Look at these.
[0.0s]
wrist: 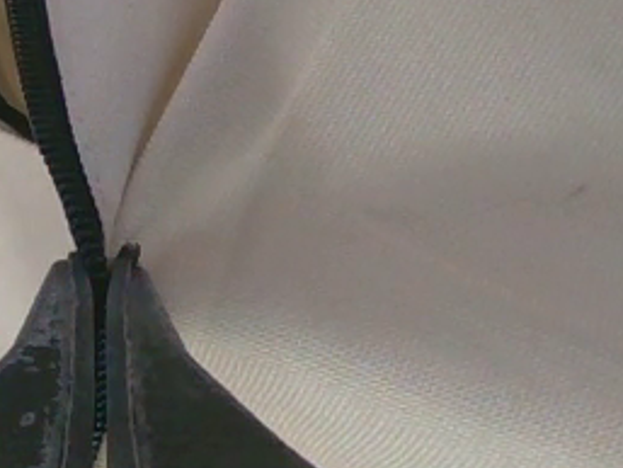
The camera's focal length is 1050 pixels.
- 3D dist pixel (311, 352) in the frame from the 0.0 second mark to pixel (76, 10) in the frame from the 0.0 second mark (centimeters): 9
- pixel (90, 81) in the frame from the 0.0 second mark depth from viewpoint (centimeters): 23
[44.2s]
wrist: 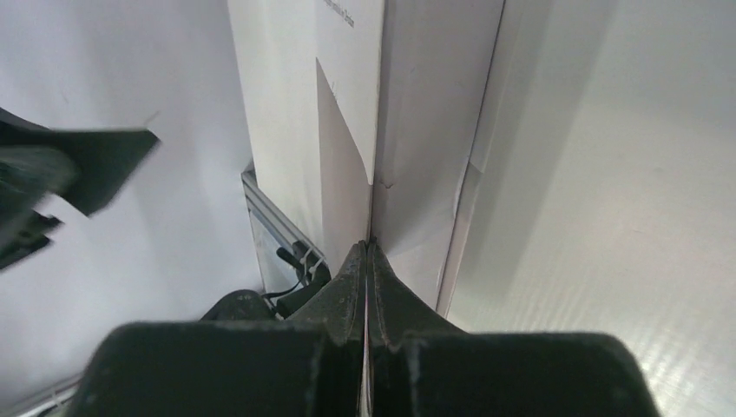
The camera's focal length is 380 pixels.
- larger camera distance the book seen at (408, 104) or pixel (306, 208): pixel (306, 208)
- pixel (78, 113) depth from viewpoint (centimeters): 48
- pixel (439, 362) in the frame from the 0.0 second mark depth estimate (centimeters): 24
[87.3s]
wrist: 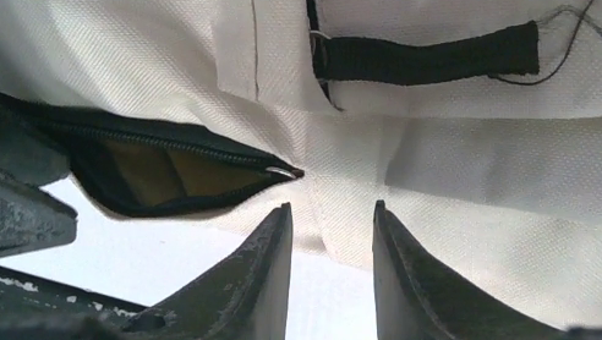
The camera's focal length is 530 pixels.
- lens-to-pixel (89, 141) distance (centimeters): 19
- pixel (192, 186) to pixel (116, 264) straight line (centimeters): 12
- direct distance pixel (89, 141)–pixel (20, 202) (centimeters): 4
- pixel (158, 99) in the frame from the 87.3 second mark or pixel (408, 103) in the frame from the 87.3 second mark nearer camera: pixel (408, 103) in the frame from the 87.3 second mark
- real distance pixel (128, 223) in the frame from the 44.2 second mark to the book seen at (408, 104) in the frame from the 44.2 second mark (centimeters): 59
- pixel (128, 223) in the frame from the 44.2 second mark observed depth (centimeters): 58
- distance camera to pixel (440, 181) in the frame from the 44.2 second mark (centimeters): 18
